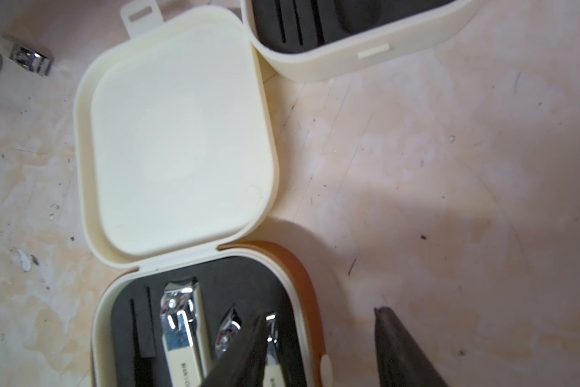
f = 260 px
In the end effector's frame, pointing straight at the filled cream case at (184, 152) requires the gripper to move up.
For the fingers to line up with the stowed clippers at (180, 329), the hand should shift 6 centimeters to the left.
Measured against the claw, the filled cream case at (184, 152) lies left.
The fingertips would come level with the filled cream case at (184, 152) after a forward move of 6 centimeters.
